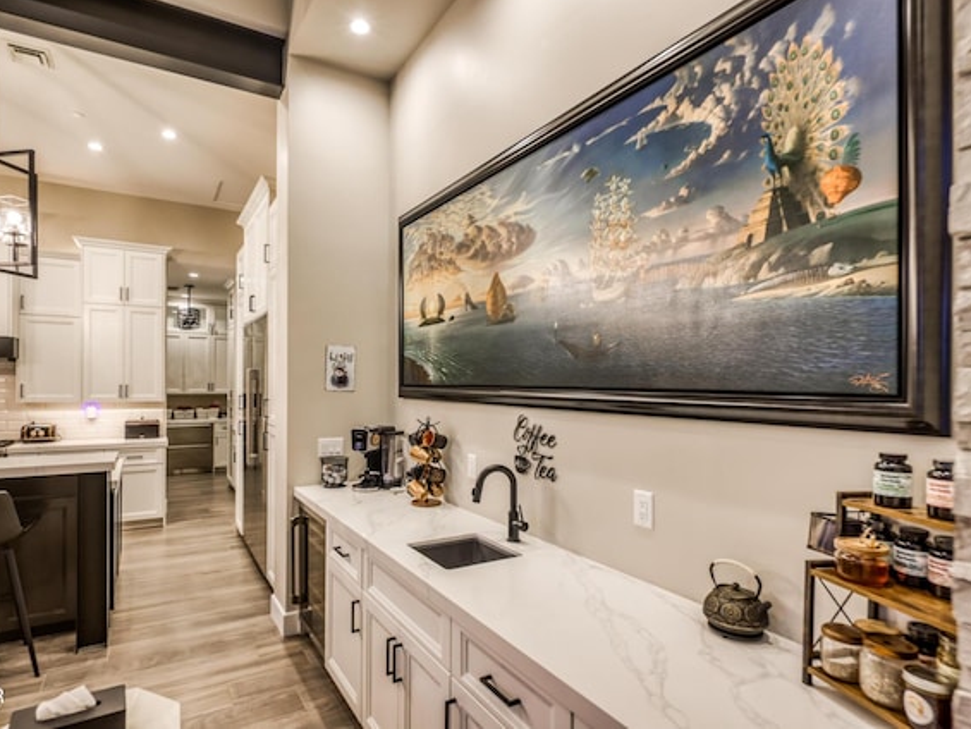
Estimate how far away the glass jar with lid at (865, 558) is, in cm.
99.4
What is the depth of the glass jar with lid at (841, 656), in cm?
102.2
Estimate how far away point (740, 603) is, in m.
1.26
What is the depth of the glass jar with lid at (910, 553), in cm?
98.6
